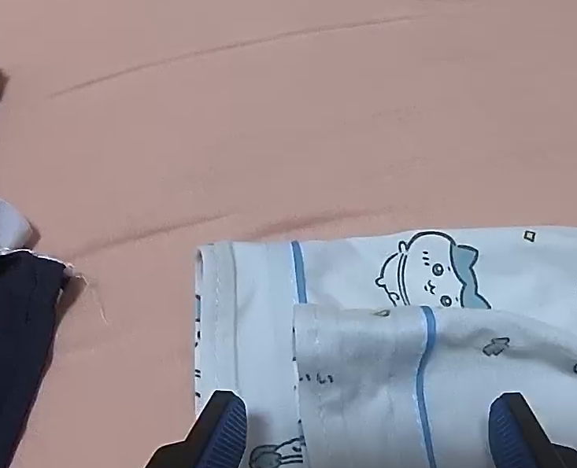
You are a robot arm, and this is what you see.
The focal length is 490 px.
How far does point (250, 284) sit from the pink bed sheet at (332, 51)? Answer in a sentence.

The 3D distance between the pink bed sheet at (332, 51) and point (250, 284) comes to 14.2 cm.

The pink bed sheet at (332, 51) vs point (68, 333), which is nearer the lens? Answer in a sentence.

Comparing the pink bed sheet at (332, 51) with point (68, 333), the nearer to the camera is point (68, 333).

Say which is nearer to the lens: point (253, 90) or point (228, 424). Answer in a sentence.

Weighing point (253, 90) against point (228, 424) for camera distance, the nearer is point (228, 424).

